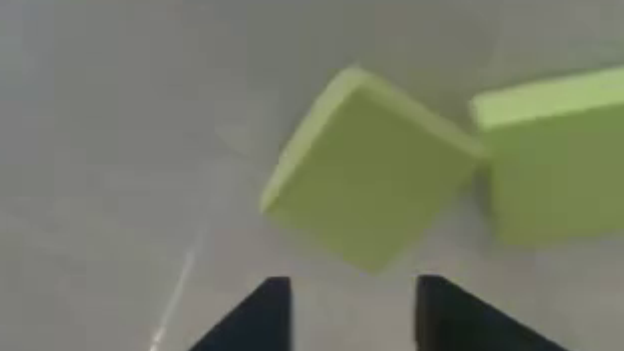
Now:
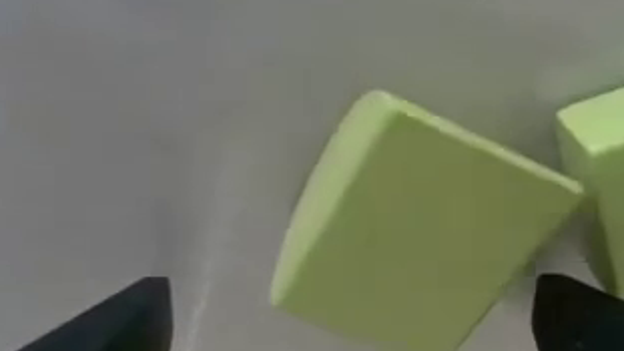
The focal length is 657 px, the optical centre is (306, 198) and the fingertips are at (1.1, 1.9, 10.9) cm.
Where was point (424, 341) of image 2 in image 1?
[367, 256]
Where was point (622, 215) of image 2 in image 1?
[508, 179]
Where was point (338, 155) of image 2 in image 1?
[317, 113]
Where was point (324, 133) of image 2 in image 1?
[316, 88]
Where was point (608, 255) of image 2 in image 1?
[495, 208]
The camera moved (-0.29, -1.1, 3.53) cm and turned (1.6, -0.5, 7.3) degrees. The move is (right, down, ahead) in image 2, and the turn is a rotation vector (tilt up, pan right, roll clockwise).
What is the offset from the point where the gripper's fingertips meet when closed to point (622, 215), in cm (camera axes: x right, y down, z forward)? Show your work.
Same point in image 1: (508, 179)
Lens distortion: small
Corrected for the turn = (508, 179) rotated by (-1.6, 0.5, -7.3) degrees = (511, 171)
Shift in x = 511 − 622 = -111 px
Pixels from centre = 511 − 306 = 205 px
Depth = (focal length × move right − pixels from centre × move ahead) / shift = (657 × (-0.29) − 205 × 3.53) / (-111) = (-190.53 − 723.65) / (-111) = -914.18 / (-111) = 8.2 cm
Right of the camera = (x − centre x) × depth / focal length = (622 − 306) × 8.2 / 657 = 3.9 cm
Down from the camera = (y − centre y) × depth / focal length = (215 − 198) × 8.2 / 657 = 0.2 cm
Offset = (right, down, depth) − fingertips = (3.9, 0.2, 8.2) − (1.1, 1.9, 10.9) = (2.8, -1.7, -2.7) cm
Between the fingers? no
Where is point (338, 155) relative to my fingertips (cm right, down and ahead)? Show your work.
Same point in image 1: (317, 113)
Lens distortion: small
Corrected for the turn = (317, 113) rotated by (-1.6, 0.5, -7.3) degrees = (313, 130)
Shift in x = 313 − 338 = -25 px
Pixels from centre = 313 − 306 = 7 px
Depth = (focal length × move right − pixels from centre × move ahead) / shift = (657 × (-0.29) − 7 × 3.53) / (-25) = (-190.53 − 24.71) / (-25) = -215.24 / (-25) = 8.6 cm
Right of the camera = (x − centre x) × depth / focal length = (338 − 306) × 8.6 / 657 = 0.4 cm
Down from the camera = (y − centre y) × depth / focal length = (155 − 198) × 8.6 / 657 = -0.6 cm
Offset = (right, down, depth) − fingertips = (0.4, -0.6, 8.6) − (1.1, 1.9, 10.9) = (-0.7, -2.5, -2.3) cm
Between the fingers? no
